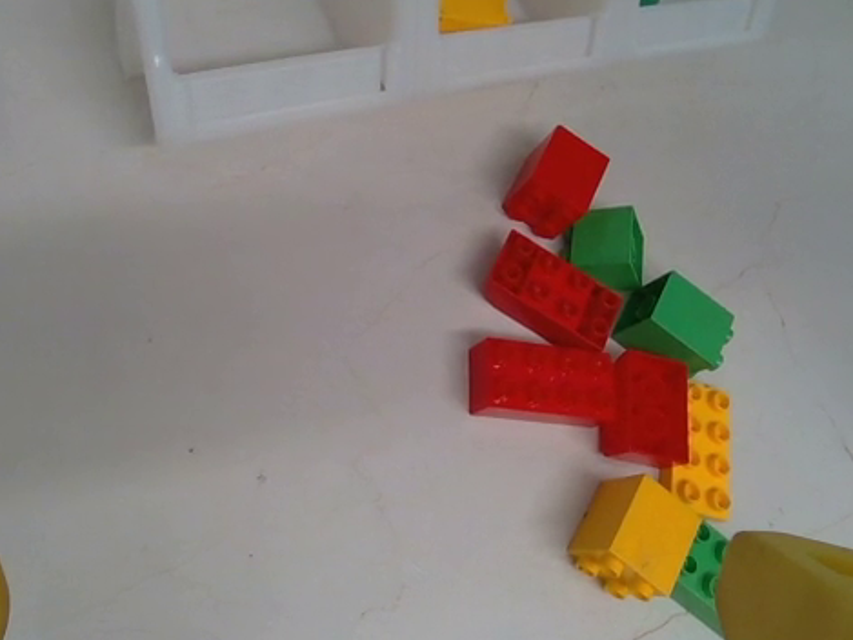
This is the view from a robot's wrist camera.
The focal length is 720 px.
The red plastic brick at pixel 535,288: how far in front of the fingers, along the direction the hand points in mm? 230
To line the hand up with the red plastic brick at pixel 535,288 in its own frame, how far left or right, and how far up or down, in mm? right: 82 / down: 62
